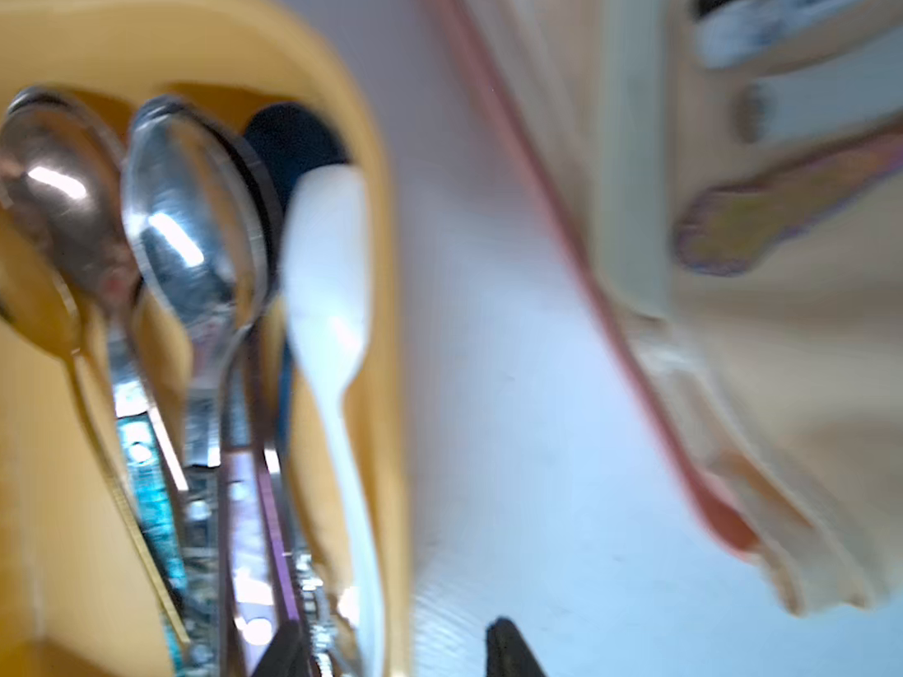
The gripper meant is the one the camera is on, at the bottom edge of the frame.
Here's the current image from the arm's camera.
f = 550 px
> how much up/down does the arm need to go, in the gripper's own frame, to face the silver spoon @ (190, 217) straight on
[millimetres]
49 mm up
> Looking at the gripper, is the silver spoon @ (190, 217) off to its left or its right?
Left
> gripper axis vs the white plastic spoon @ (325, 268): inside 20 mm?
No
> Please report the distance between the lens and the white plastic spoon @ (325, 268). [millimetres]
140 mm
